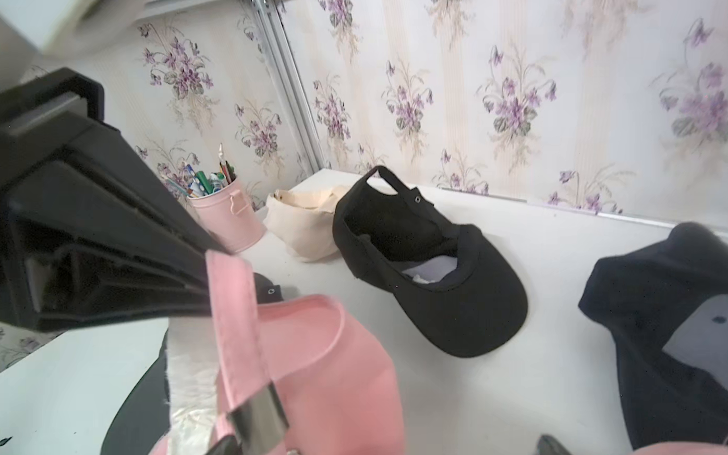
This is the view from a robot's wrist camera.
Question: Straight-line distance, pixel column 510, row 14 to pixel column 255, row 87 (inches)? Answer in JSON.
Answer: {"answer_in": 22.3}

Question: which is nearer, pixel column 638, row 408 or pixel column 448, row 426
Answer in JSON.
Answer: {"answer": "pixel column 638, row 408"}

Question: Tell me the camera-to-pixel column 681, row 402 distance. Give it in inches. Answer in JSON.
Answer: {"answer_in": 9.5}

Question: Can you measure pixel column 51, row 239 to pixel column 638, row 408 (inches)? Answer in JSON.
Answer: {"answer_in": 14.1}

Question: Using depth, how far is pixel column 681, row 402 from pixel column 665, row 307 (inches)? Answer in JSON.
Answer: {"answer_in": 4.1}

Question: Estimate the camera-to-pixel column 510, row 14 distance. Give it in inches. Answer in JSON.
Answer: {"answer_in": 19.8}

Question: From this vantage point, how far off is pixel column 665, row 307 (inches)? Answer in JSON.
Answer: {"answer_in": 12.5}

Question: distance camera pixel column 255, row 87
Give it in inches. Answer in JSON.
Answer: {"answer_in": 33.2}

